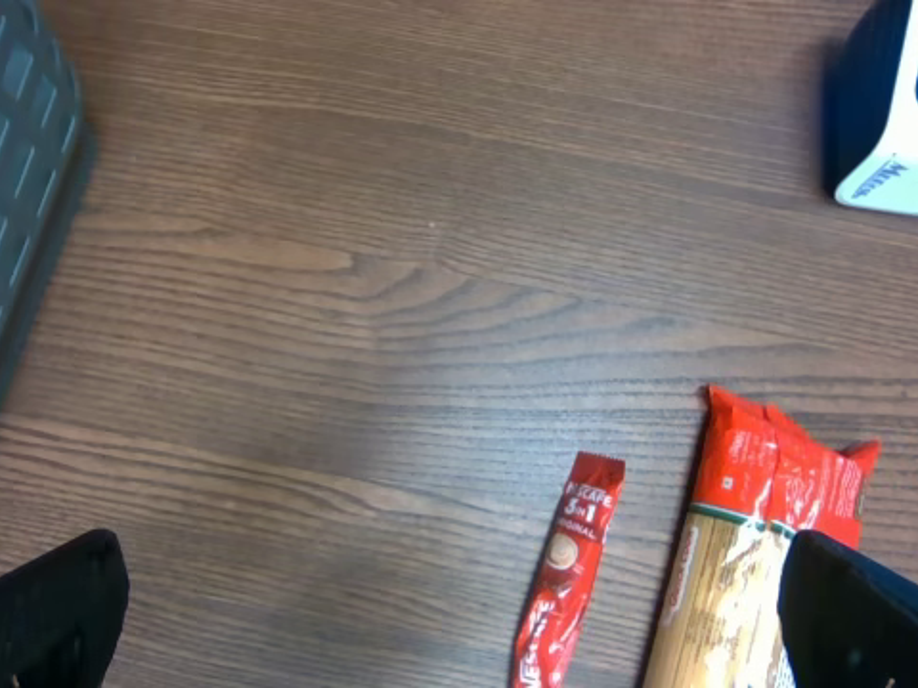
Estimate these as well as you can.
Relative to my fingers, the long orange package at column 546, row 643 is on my right.
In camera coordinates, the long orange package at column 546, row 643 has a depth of 12.0 inches.
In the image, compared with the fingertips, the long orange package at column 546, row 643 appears lower.
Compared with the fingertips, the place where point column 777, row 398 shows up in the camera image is higher.
